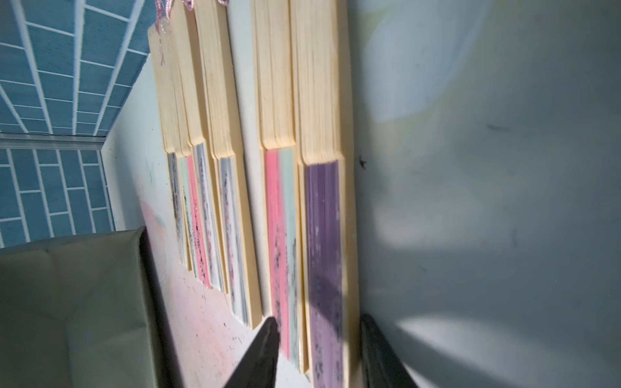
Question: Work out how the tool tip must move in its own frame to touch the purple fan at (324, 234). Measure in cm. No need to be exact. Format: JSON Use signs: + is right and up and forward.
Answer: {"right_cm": 0, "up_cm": 4, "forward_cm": 1}

